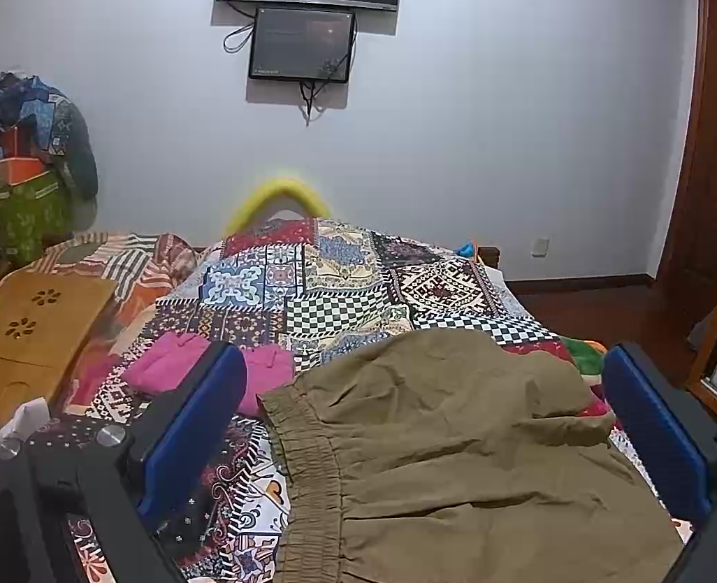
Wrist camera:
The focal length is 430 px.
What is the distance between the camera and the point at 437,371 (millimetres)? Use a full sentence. The camera sees the point at 437,371 at a depth of 564 mm.
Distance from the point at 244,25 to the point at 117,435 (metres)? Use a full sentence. The direct distance between the point at 117,435 and the point at 244,25 works out to 1.704 m.
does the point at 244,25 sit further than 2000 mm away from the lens No.
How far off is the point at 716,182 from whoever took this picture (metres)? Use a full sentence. The distance between the lens and the point at 716,182 is 1.535 m.
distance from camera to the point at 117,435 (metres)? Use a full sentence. The camera is separated from the point at 117,435 by 0.078 m.
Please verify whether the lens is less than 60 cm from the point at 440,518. Yes.
